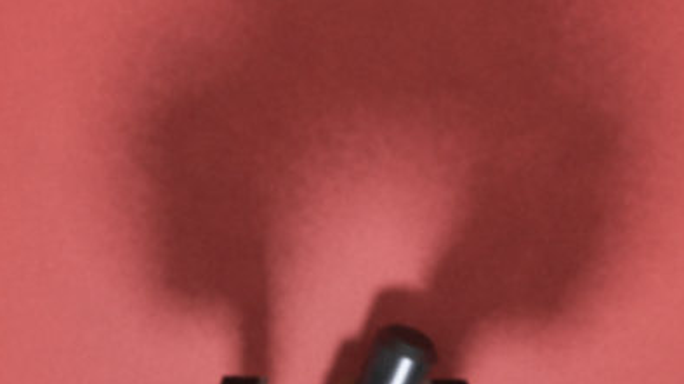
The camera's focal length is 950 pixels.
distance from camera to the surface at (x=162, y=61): 169 mm
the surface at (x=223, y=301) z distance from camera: 181 mm
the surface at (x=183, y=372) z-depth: 186 mm
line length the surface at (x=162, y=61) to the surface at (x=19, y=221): 42 mm
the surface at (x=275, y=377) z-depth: 186 mm
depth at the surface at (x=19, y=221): 178 mm
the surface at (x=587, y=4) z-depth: 166 mm
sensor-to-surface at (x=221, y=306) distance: 182 mm
